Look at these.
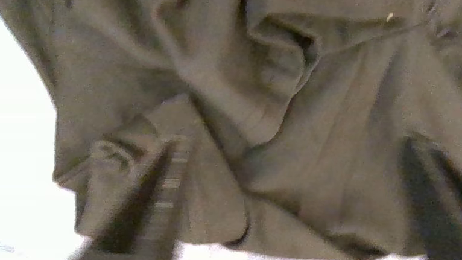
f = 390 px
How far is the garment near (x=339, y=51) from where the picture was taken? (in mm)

189 mm

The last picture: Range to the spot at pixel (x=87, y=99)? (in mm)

186 mm

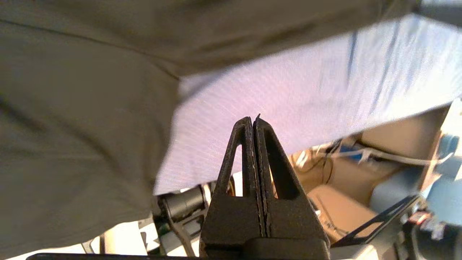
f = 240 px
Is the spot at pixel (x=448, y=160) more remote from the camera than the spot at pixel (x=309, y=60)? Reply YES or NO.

YES

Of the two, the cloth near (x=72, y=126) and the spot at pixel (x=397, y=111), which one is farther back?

The spot at pixel (x=397, y=111)

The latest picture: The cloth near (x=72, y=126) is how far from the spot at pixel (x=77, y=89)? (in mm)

30 mm

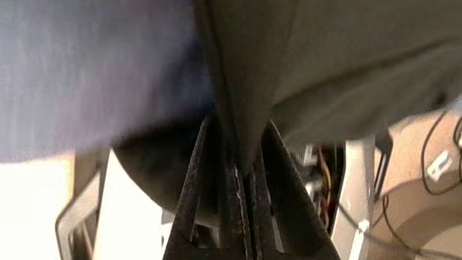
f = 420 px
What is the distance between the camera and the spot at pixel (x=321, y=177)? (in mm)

702 mm

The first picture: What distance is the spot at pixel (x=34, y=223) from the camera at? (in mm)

203 mm

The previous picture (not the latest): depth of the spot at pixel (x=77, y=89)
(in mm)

171 mm

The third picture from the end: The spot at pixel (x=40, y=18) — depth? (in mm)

179 mm

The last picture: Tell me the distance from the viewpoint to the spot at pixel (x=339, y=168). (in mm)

688 mm

